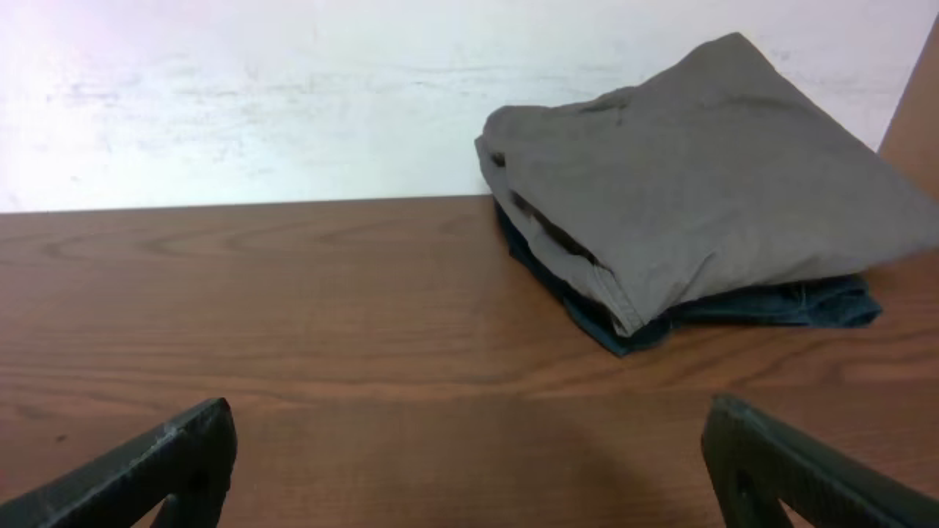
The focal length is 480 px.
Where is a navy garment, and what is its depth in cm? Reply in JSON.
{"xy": [826, 302], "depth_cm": 37.3}
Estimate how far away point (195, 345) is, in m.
0.381
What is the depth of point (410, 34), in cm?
52.6
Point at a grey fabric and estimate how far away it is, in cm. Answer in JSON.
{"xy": [690, 189], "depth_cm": 34.3}
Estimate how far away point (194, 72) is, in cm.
53.9
